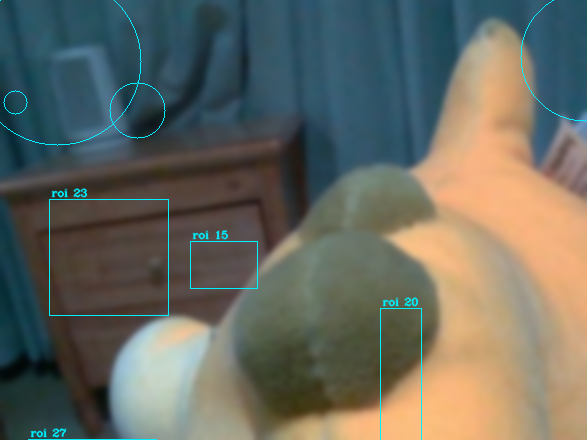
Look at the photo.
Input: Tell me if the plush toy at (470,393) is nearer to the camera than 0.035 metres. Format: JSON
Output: {"answer": false}
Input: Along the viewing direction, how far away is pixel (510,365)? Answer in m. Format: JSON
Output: {"answer_m": 0.079}
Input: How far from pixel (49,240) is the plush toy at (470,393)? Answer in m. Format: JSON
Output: {"answer_m": 1.177}
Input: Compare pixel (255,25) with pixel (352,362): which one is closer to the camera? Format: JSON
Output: {"answer": "pixel (352,362)"}
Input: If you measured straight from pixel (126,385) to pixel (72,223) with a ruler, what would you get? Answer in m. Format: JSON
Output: {"answer_m": 1.019}
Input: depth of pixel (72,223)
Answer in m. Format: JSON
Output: {"answer_m": 1.148}
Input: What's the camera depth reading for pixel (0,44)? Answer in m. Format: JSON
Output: {"answer_m": 1.379}
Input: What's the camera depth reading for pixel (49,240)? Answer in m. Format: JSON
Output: {"answer_m": 1.166}
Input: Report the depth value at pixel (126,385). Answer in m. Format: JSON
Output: {"answer_m": 0.183}
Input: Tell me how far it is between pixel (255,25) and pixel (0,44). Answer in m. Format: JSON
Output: {"answer_m": 0.501}
